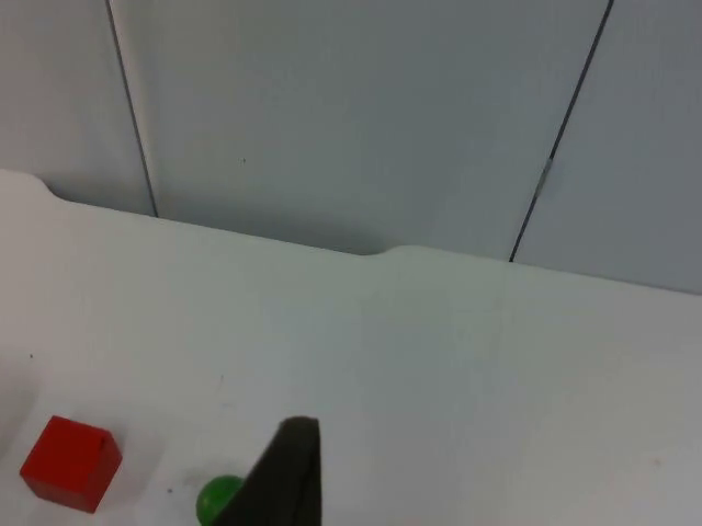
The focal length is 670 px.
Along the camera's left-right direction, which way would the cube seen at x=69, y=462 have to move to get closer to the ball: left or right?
right
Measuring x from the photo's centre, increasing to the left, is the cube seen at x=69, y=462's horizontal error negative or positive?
positive
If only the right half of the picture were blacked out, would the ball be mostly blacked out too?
no
